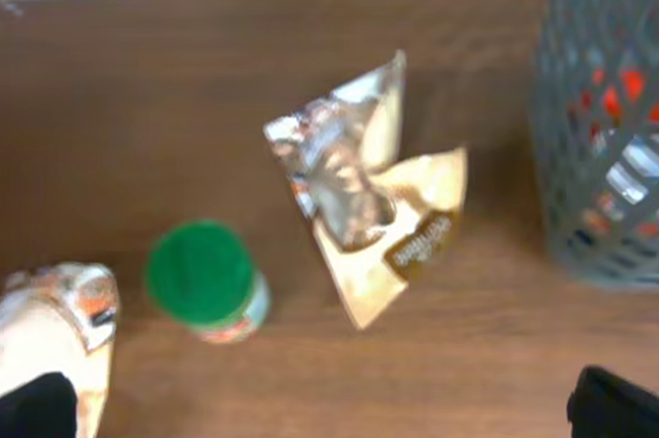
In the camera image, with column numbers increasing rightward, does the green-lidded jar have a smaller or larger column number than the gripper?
smaller
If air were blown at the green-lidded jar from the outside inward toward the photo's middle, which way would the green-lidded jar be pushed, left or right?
right
